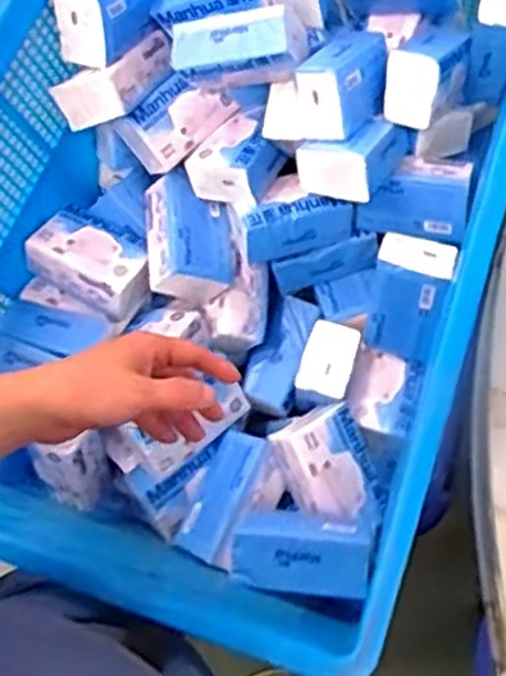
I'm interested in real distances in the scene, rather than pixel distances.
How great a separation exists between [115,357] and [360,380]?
1.556ft

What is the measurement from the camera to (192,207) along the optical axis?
961 millimetres

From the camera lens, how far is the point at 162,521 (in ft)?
3.251

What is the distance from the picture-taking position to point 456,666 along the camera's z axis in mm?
1283

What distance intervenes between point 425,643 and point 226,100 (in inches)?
35.48

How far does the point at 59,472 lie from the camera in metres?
0.994

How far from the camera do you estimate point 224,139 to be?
3.094 ft

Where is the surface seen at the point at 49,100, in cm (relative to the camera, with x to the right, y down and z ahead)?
(-23.8, -27.9, 90.3)

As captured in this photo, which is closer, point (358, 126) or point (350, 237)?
point (358, 126)

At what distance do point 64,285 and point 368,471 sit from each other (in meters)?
0.421

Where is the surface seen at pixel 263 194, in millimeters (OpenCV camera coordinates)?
(13, -177, 944)

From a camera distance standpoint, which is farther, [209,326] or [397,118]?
[209,326]

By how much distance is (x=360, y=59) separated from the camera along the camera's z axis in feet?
2.766

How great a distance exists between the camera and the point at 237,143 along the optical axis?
93.4 centimetres

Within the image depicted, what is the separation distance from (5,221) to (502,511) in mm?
613

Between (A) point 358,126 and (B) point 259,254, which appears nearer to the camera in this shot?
(A) point 358,126

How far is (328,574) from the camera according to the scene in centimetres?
82.6

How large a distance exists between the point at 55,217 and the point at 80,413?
50.0 centimetres

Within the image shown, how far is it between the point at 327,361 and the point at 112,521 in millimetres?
346

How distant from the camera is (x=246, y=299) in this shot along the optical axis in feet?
3.210

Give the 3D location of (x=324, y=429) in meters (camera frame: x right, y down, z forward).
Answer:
(0.082, 0.095, 0.911)
